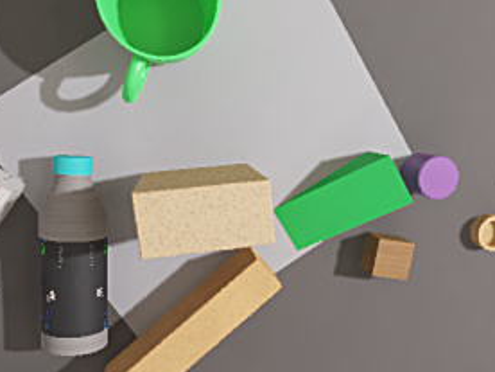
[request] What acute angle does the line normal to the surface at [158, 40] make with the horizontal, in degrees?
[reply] roughly 90 degrees
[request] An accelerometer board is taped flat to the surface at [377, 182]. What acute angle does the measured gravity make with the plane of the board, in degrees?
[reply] roughly 62 degrees
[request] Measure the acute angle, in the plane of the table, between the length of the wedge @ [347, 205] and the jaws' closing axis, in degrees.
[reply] roughly 30 degrees
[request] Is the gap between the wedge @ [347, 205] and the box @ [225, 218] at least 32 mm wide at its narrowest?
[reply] no
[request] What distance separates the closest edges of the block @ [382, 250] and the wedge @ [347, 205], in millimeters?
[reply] roughly 21 mm
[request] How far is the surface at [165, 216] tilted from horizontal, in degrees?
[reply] roughly 0 degrees
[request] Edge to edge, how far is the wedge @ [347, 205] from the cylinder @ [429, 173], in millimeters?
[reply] roughly 14 mm
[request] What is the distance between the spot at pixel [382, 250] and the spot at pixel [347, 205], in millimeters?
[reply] roughly 54 mm
